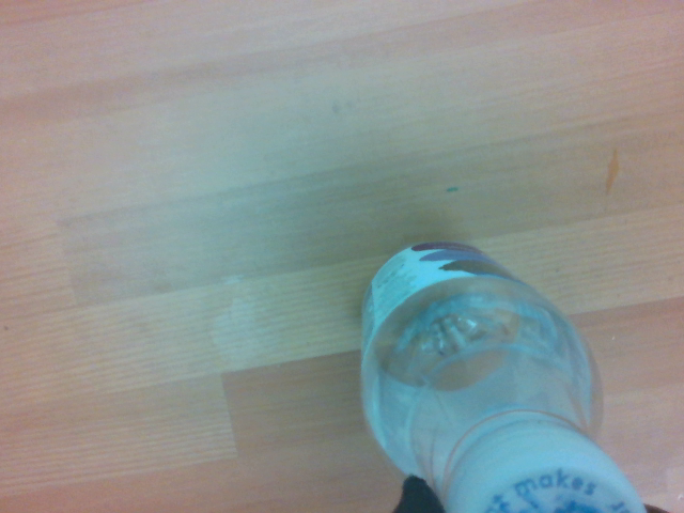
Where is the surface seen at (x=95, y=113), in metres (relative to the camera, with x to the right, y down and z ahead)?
(-0.112, -0.062, 0.295)

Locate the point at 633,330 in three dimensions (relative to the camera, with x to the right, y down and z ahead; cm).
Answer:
(13.9, 3.9, 31.5)

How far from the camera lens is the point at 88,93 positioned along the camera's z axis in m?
0.294

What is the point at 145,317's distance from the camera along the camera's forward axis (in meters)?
0.307

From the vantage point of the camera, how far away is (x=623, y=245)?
310 millimetres

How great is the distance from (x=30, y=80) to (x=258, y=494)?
0.722 ft

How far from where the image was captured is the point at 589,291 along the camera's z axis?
0.312 metres

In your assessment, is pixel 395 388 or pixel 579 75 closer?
pixel 395 388

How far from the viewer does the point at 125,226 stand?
302mm

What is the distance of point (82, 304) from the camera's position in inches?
12.04

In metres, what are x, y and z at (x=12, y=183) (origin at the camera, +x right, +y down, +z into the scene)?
(-0.151, -0.031, 0.298)

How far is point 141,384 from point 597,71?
10.16 inches

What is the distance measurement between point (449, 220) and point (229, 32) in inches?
5.19

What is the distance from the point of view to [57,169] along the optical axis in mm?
298

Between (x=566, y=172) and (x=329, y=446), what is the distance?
0.173m

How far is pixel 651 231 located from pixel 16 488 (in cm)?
32.8

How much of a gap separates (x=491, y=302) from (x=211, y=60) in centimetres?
17.6

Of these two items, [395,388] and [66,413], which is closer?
[395,388]

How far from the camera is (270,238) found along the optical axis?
0.999ft

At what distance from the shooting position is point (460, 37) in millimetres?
295

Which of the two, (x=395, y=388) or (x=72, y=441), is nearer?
(x=395, y=388)
